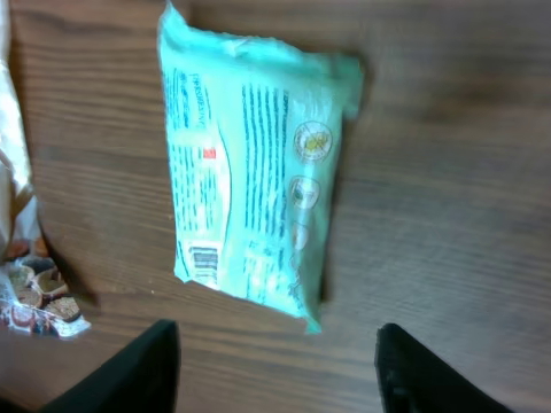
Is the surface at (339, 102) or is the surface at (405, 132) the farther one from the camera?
surface at (405, 132)
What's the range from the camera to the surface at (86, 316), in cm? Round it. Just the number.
27
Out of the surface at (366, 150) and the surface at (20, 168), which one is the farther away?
surface at (20, 168)
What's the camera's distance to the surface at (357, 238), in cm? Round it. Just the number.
16
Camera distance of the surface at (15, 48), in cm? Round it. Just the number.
19
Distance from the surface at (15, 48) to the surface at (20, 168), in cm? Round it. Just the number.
7
